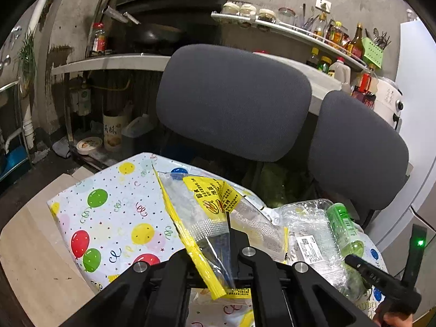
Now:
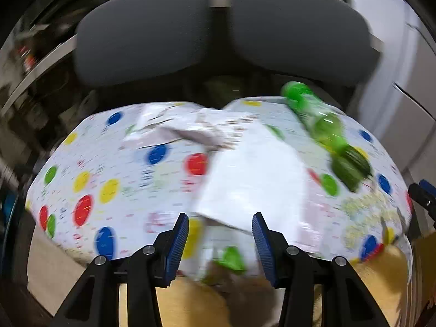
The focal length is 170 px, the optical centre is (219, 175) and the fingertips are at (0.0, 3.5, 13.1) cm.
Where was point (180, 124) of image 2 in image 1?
[251, 219]
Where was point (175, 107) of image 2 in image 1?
[246, 198]
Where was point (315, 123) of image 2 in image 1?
[344, 245]
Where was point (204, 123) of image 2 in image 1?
[271, 227]
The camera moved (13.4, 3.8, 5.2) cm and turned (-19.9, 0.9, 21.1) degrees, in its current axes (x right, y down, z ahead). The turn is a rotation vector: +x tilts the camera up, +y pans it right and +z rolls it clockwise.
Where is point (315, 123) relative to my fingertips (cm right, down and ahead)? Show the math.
Match in image 1: (344, 245)
Lens distortion: too large to triangulate
Estimated depth ≈ 25.6 cm
Right of the camera ≈ 16.9 cm
Down from the camera ≈ -9.1 cm
From the fingertips = (right, down, depth) - fingertips = (16.9, -9.1, 25.6) - (0.0, 3.5, 13.1) = (16.9, -12.6, 12.5) cm
Would the fingertips close on that exact spot? no
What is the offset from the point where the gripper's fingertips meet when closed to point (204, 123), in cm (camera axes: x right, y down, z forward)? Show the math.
Match in image 1: (271, 227)
Lens distortion: too large to triangulate
Estimated depth ≈ 26.9 cm
Right of the camera ≈ -2.6 cm
Down from the camera ≈ -8.5 cm
From the fingertips = (right, down, depth) - fingertips = (-2.6, -8.5, 26.9) - (0.0, 3.5, 13.1) = (-2.6, -12.0, 13.8) cm
Would the fingertips close on that exact spot? no
